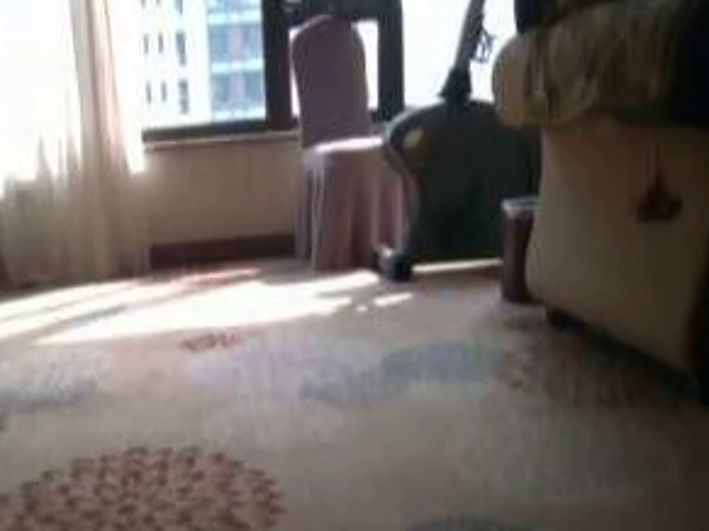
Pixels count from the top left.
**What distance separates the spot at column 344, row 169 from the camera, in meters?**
3.656 m

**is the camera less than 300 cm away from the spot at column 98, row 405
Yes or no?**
yes

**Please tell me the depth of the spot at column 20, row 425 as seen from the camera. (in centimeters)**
182.3 cm

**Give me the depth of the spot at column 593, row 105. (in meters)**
1.919 m

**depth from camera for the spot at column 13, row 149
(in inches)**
146.3 in

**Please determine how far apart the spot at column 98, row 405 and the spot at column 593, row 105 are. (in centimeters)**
130.5 cm

